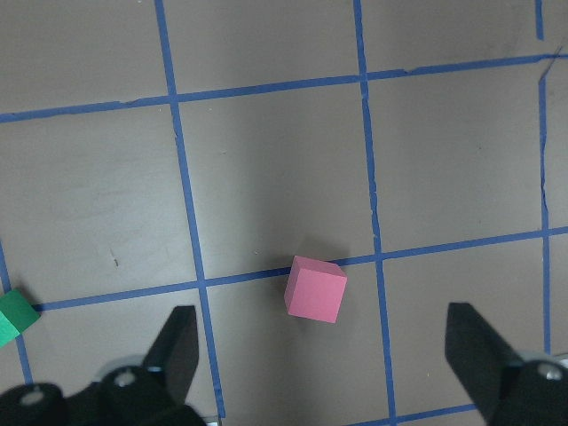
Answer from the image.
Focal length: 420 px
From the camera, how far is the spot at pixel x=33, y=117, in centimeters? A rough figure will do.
about 49 cm

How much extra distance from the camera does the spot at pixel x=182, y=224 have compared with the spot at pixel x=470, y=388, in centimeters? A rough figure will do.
about 40 cm

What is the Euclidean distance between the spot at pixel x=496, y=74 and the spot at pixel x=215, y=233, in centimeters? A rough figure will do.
about 42 cm

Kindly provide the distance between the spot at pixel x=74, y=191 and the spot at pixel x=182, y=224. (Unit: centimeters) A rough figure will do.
about 13 cm

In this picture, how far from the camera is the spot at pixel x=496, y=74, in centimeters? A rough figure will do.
about 54 cm

